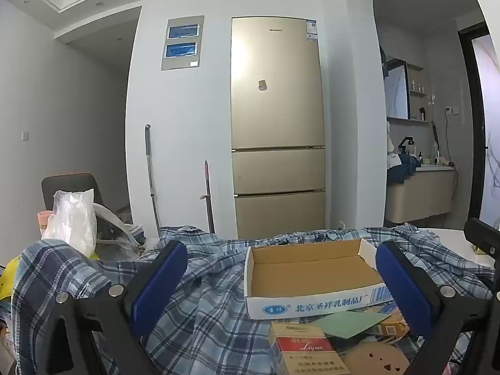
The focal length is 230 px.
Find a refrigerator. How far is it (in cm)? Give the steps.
Pixel: (277, 99)
Edge pixels: (231, 128), (323, 126)
Size in pixels = √((323 - 231)² + (128 - 126)²) = 92 px
True size ≈ 51.1 cm
Depth = focal length · true size / size in pixels = 230 · 51.1 / 92 = 127.8 cm
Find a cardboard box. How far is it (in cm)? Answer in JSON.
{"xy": [320, 278], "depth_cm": 37.7}
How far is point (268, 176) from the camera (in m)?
1.246
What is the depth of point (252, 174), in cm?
123.0
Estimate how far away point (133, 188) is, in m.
1.571
